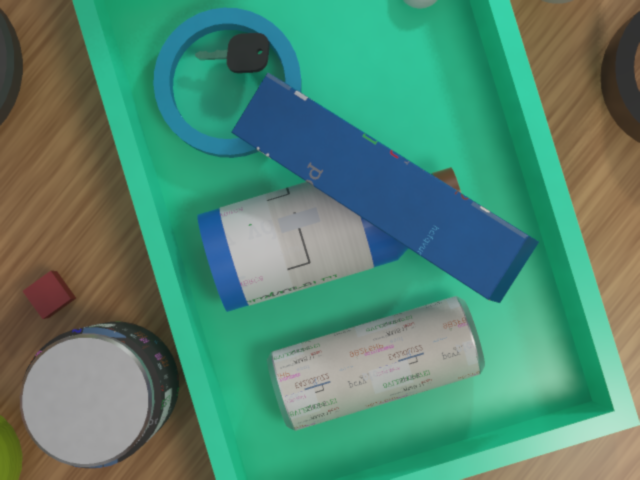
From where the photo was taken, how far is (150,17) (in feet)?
3.11

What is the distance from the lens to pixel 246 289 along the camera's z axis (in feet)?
2.91

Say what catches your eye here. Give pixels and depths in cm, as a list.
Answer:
- block (49, 294): 92.5 cm

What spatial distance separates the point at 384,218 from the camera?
837mm

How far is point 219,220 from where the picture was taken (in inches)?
35.05

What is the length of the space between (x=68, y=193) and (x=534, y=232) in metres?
0.31

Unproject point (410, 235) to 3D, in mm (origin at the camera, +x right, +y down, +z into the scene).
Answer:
(53, -3, 831)

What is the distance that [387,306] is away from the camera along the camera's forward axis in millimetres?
945

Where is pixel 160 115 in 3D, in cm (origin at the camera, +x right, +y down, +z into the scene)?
(-10.7, -8.4, 94.8)

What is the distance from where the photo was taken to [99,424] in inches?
31.98

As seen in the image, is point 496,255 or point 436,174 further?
point 436,174

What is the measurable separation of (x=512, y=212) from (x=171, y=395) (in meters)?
0.26

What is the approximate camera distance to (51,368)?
0.81 m

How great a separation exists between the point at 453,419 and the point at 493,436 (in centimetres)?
3.5

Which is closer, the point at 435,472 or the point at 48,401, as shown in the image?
the point at 48,401

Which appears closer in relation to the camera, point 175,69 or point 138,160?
point 138,160

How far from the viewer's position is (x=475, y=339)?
2.928 feet

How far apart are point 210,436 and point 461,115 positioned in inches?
10.73
